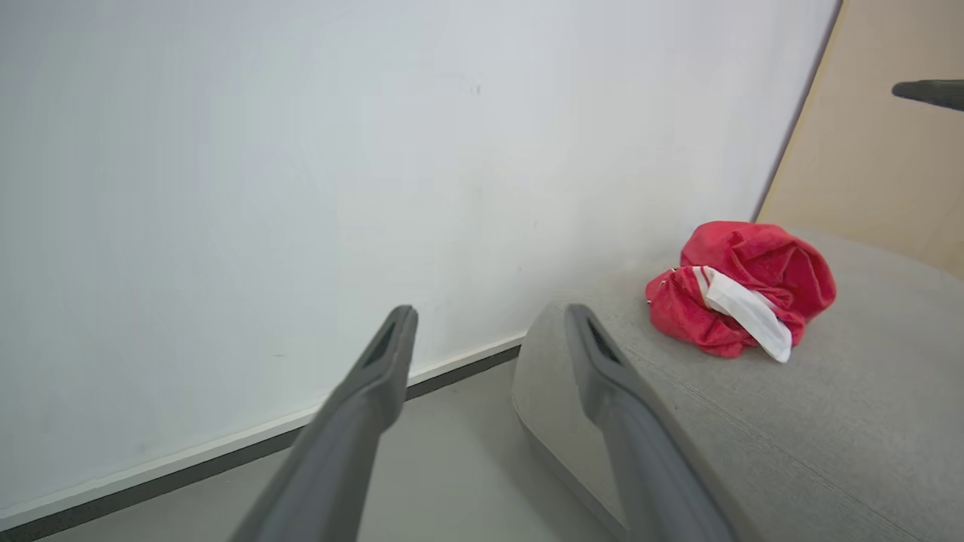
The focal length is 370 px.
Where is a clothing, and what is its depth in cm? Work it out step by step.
Location: (753, 285)
Opposite edges: (697, 346), (789, 233)
Span in pixels = √((789 − 697)² + (346 − 233)²) = 146 px
Real span ≈ 16.6 cm
Depth = focal length × real span / span in pixels = 370 × 16.6 / 146 = 42.1 cm
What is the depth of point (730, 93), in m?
0.912
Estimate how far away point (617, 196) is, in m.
0.862
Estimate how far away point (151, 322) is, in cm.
45.1
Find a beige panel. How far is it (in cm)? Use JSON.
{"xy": [889, 173], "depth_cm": 92.8}
